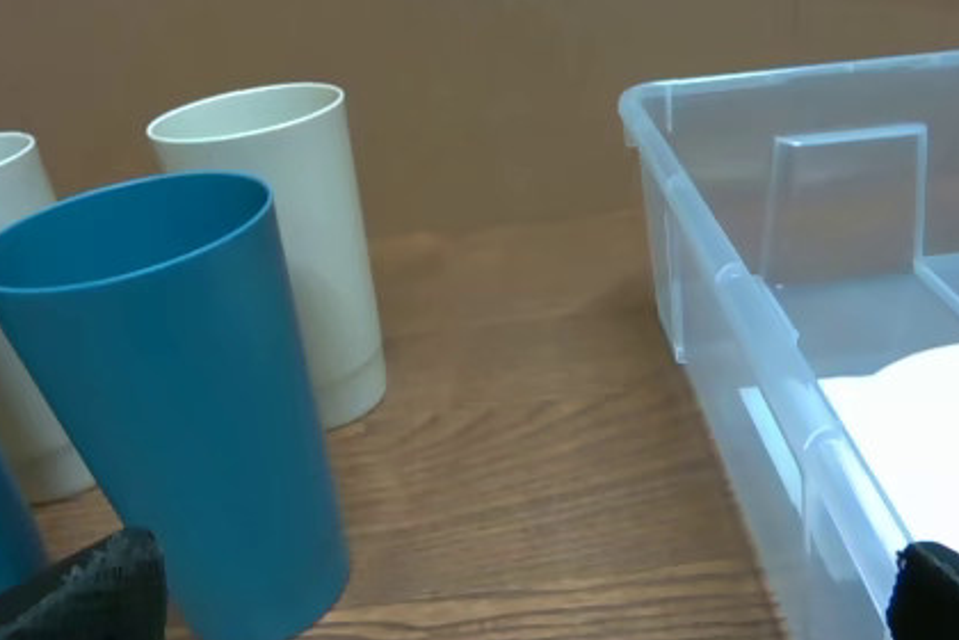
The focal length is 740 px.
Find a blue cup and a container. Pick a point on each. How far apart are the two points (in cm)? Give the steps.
Blue cup: at (133, 280), depth: about 20.0 cm
Container: at (909, 206), depth: about 45.4 cm
Offset in the image plane: about 34.3 cm
Depth offset = 45.4 - 20.0 = 25.4 cm
Total distance = sqrt(offset in the image plane^2 + depth offset^2) = sqrt(34.3^2 + 25.4^2) = 42.7 cm
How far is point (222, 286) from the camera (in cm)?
21.7
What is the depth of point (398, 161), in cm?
59.1
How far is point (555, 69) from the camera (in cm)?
56.2
